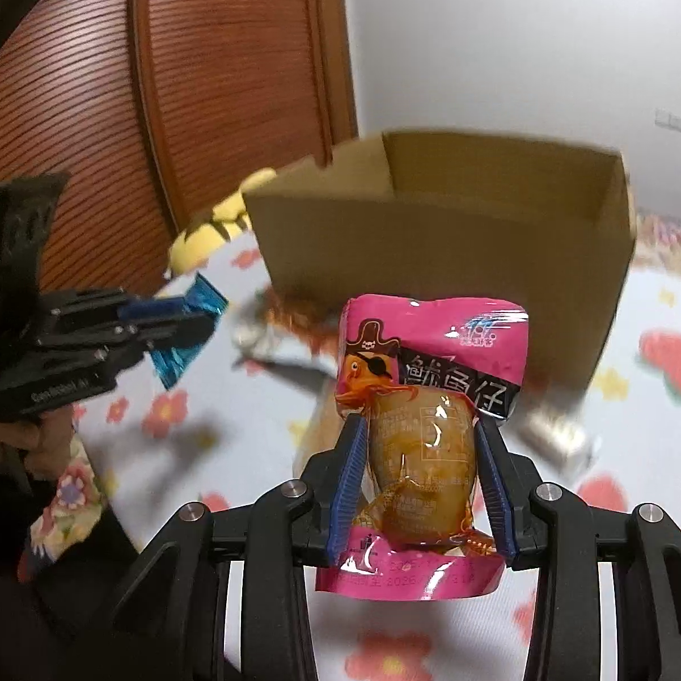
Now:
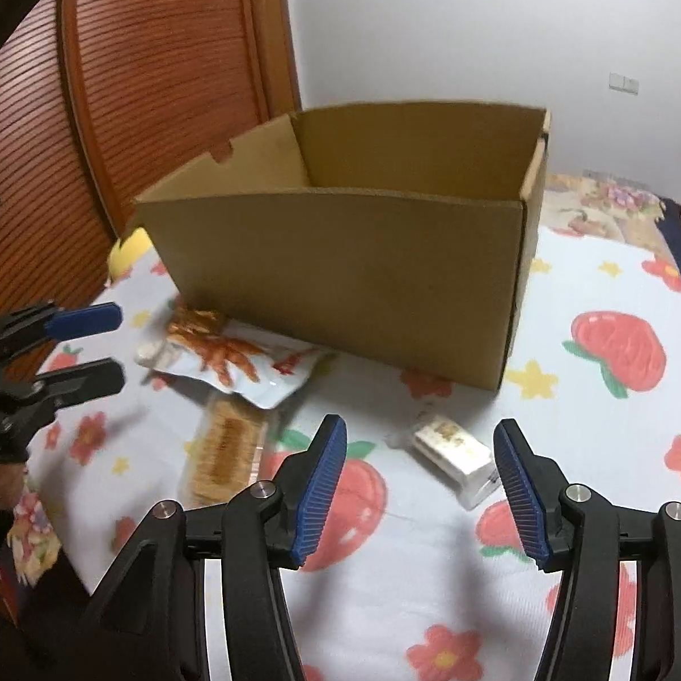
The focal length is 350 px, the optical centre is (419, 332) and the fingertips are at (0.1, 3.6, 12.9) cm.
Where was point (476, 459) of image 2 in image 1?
[576, 439]
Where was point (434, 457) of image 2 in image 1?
[540, 438]
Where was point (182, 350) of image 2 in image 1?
[283, 336]
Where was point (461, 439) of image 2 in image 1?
[563, 423]
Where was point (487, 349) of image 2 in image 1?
[582, 350]
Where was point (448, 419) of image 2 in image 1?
[552, 406]
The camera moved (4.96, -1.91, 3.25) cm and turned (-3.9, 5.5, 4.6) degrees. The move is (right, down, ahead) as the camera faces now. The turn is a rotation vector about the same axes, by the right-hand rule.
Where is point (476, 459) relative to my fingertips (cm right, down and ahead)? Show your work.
Same point in image 1: (576, 439)
Lens distortion: too large to triangulate
Depth by eye ~ 16.3 cm
Right of the camera ~ 2.8 cm
Down from the camera ~ 6.2 cm
Offset = (right, down, depth) - fingertips = (2.8, 6.2, 16.3) - (0.1, 3.6, 12.9) = (2.7, 2.6, 3.4) cm
Between the fingers? no
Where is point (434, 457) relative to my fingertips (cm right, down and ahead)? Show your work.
Same point in image 1: (540, 438)
Lens distortion: too large to triangulate
Depth by eye ~ 17.0 cm
Right of the camera ~ 0.7 cm
Down from the camera ~ 6.4 cm
Offset = (right, down, depth) - fingertips = (0.7, 6.4, 17.0) - (0.1, 3.6, 12.9) = (0.6, 2.8, 4.1) cm
Between the fingers? no
